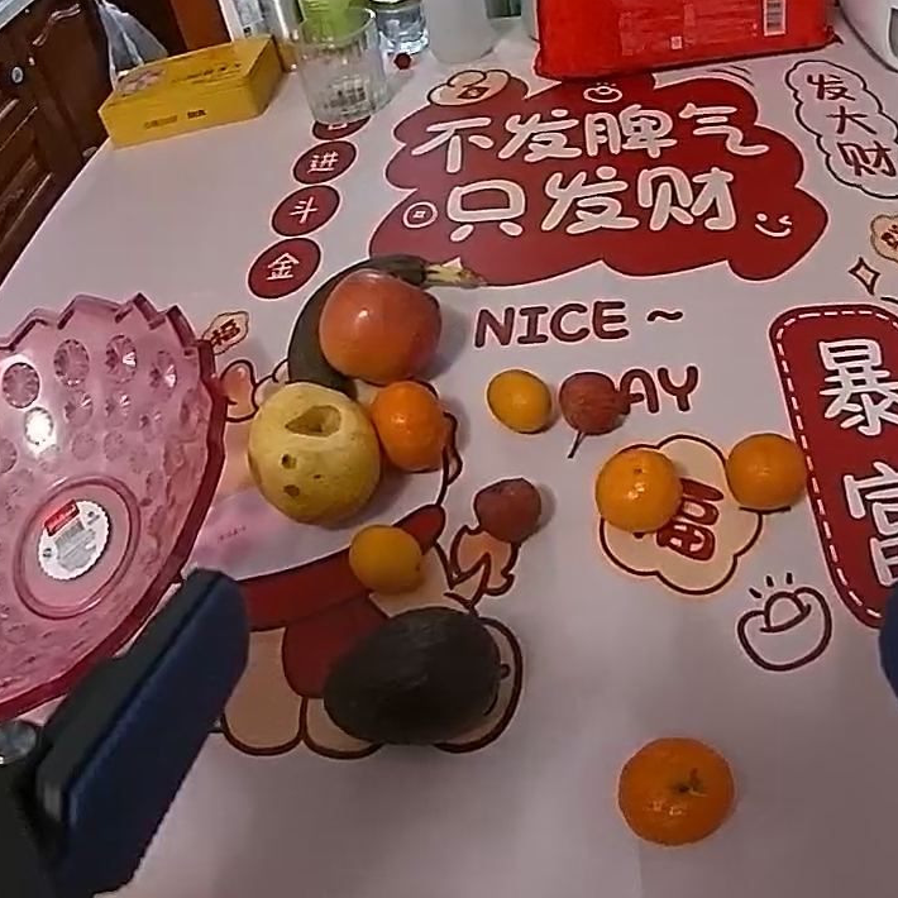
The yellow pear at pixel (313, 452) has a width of 7.3 cm.
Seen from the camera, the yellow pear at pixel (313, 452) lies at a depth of 35.1 cm.
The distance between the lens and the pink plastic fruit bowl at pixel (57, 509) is 39.8 cm.
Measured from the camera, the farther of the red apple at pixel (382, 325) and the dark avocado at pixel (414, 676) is the red apple.
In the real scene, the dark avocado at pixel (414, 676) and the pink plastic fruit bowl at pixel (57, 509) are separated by 28.0 cm, point to point.
